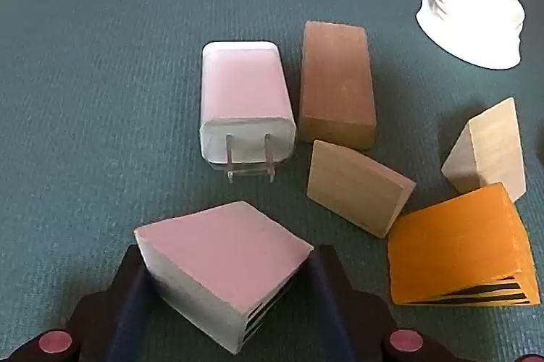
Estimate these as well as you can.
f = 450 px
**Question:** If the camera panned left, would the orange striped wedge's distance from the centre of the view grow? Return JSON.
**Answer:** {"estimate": "yes"}

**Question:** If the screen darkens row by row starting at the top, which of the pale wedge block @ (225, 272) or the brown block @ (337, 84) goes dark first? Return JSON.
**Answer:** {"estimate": "the brown block"}

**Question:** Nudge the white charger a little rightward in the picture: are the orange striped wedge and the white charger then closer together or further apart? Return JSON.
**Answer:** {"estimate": "closer together"}

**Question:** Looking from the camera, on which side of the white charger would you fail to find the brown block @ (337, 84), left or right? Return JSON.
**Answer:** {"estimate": "left"}

